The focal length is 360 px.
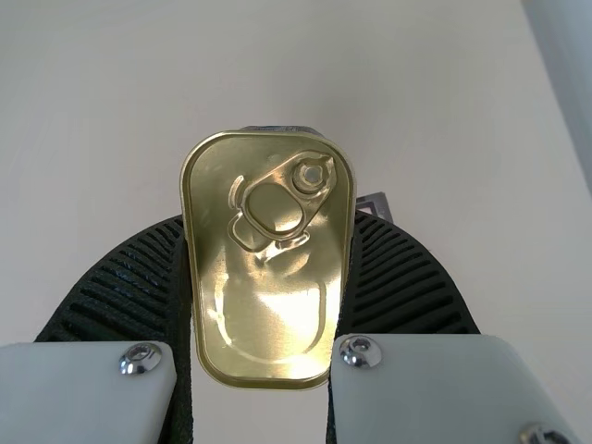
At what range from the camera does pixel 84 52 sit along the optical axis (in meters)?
0.282

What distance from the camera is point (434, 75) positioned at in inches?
13.15

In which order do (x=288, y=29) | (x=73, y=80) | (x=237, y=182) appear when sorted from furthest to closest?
(x=288, y=29), (x=73, y=80), (x=237, y=182)

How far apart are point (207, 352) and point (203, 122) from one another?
8.40 inches

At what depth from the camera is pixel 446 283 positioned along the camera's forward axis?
88 millimetres

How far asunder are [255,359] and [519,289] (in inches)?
11.10

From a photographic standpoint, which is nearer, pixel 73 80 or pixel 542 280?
pixel 73 80

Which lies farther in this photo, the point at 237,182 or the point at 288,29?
the point at 288,29

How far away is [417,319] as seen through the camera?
0.258 ft

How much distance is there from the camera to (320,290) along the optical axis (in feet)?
0.374

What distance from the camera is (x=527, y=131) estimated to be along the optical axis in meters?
0.341

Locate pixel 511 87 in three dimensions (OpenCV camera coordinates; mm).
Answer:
(207, -129, 347)

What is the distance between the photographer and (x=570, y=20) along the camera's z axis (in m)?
0.357

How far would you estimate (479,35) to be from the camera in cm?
35.0

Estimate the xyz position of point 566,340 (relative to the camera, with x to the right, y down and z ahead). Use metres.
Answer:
(0.233, 0.103, 0.310)

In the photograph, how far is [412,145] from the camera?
318 millimetres

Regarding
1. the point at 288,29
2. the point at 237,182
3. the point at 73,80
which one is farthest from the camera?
the point at 288,29

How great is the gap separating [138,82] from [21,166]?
10.5 cm

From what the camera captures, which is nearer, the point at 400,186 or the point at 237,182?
the point at 237,182

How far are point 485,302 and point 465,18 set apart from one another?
10.62 inches

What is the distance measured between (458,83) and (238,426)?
34.5 centimetres

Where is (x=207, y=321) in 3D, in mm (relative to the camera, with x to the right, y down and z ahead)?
(-29, 32, 118)

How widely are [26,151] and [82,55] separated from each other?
8.6 cm
